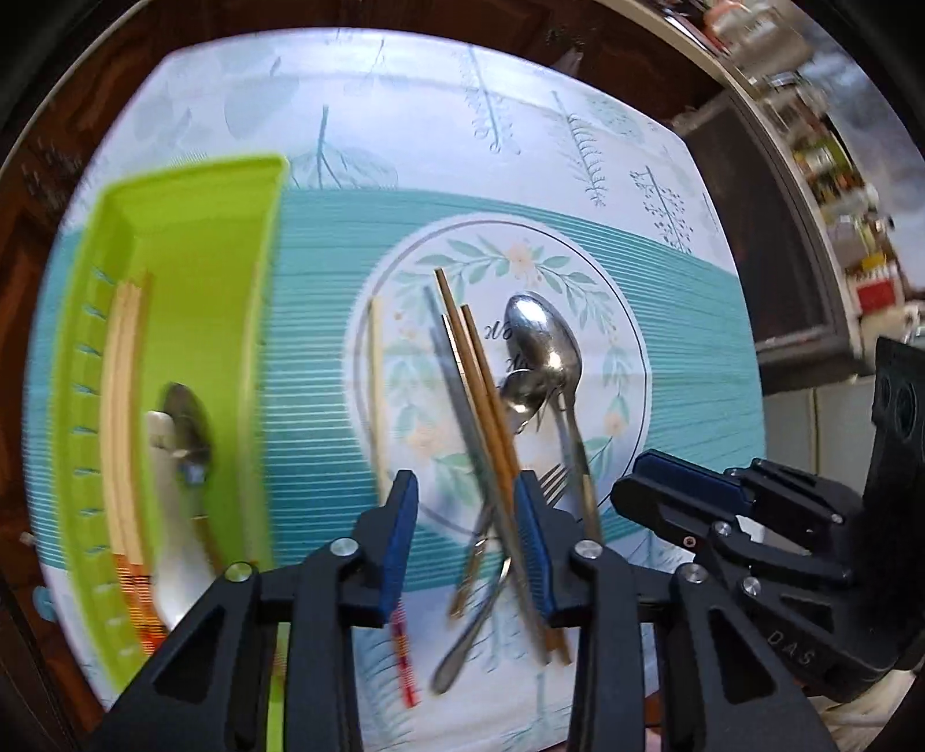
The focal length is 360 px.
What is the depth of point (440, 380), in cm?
18.4
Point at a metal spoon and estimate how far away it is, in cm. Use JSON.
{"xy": [525, 390], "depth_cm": 18.7}
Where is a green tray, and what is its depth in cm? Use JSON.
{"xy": [194, 231], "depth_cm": 14.4}
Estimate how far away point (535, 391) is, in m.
0.188
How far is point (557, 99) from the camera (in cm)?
25.7
